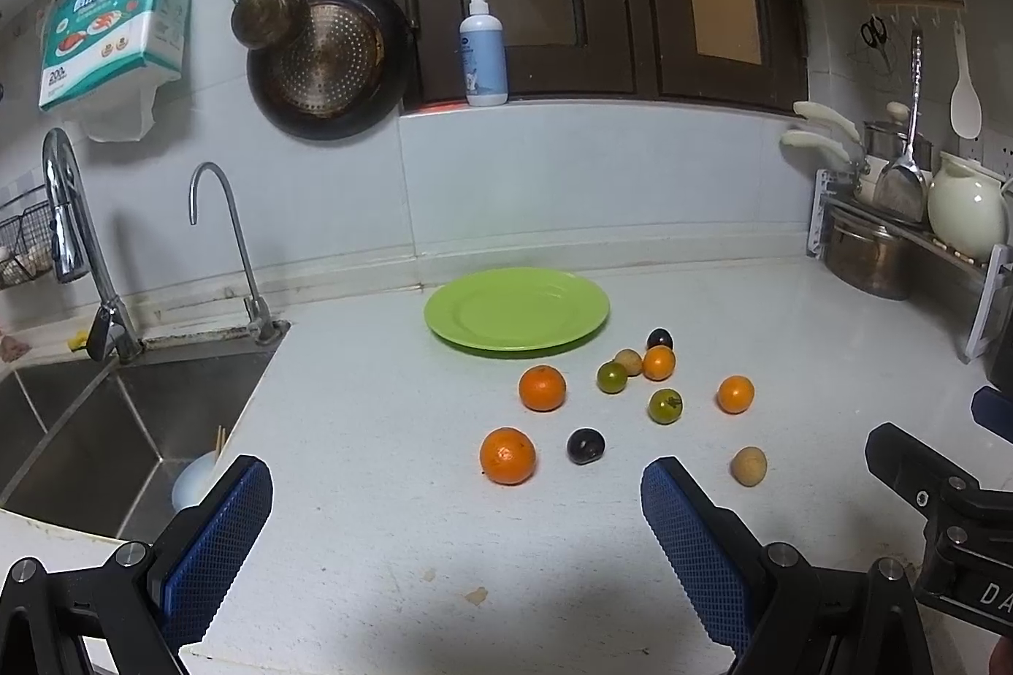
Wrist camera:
* **the large orange at (507, 451) est. width:** 0.038 meters
* **the tap at (78, 256) depth estimate:** 0.392 meters
